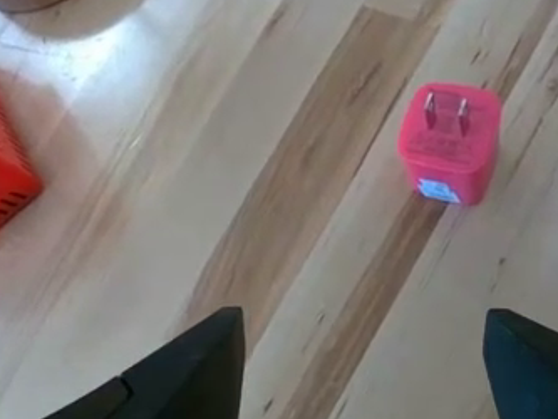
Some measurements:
**What would you say the width of the pink adapter is?**
Somewhere near 35 mm.

**Camera distance of the pink adapter?**
Close to 199 mm.

